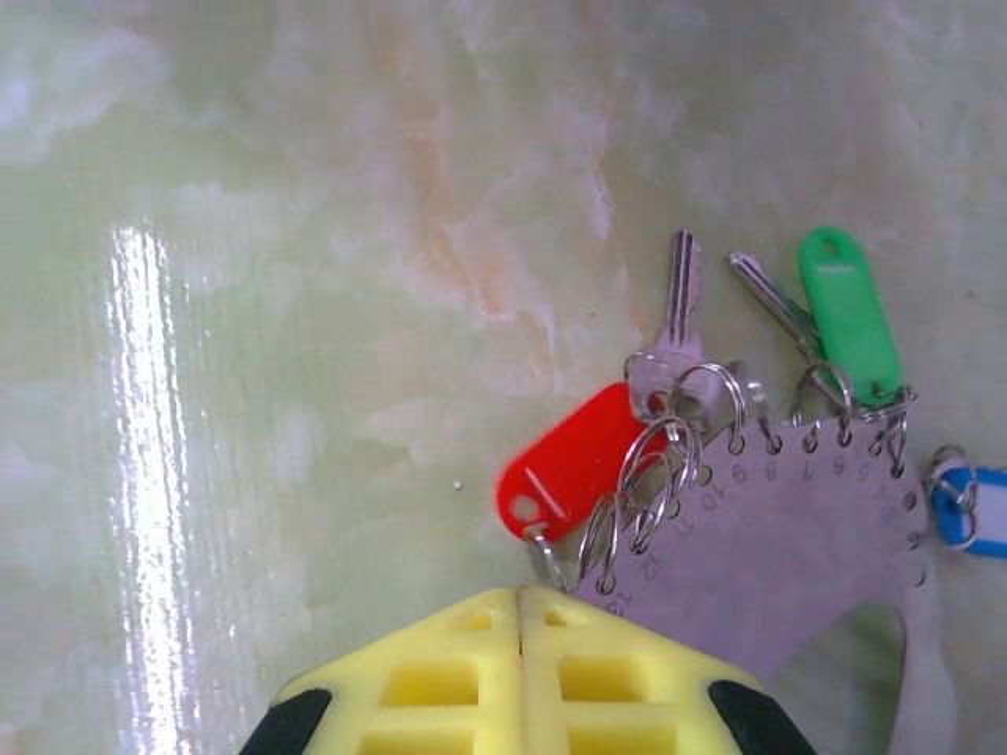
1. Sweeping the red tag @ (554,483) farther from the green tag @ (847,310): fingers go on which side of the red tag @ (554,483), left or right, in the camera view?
right
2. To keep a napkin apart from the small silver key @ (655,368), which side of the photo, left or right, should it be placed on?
left
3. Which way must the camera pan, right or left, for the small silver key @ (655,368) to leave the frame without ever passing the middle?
left
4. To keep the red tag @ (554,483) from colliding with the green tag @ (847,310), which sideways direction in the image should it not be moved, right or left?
right
